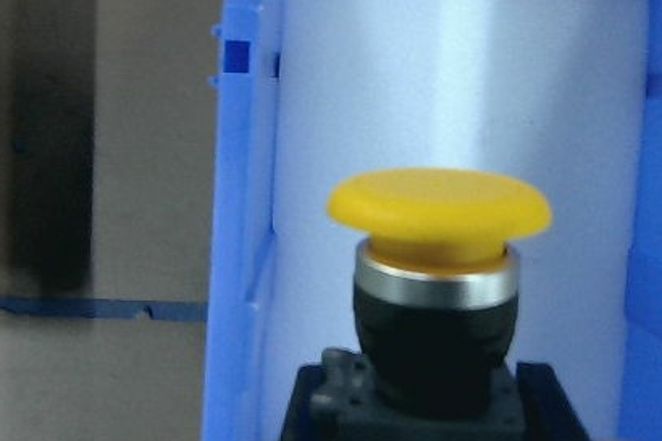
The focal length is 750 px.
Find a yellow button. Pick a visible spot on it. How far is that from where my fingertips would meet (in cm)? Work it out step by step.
Where the fingertips would meet: pixel (423, 409), depth ≈ 16.0 cm
Yellow button: pixel (435, 220), depth ≈ 13.9 cm
Ahead = object depth - fingertip depth = 13.9 - 16.0 = -2.1 cm
Right of the fingertips ≈ 0.1 cm
Down from the fingertips ≈ -4.3 cm
Total distance = √(ahead² + right² + down²) = √((-2.1)² + 0.1² + (-4.3)²) = 4.8 cm
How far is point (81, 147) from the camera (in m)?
0.373
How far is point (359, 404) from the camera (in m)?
0.138
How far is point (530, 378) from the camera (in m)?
0.147
